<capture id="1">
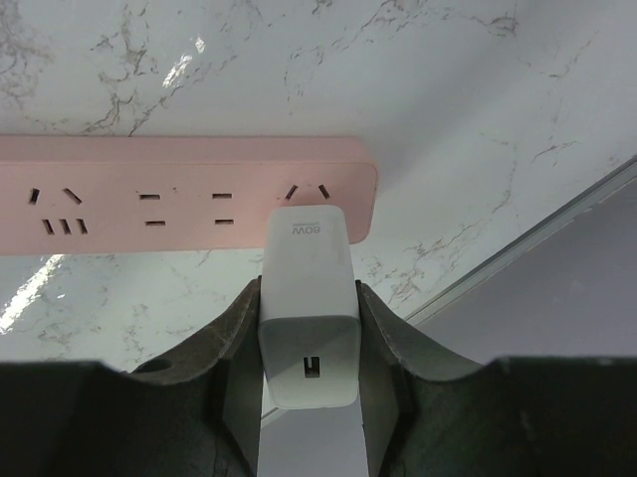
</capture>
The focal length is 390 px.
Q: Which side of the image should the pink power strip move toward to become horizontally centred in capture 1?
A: right
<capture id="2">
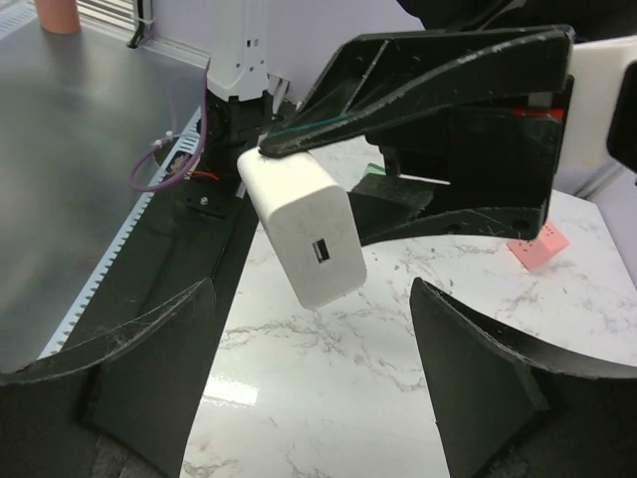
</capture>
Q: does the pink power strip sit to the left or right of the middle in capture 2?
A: right
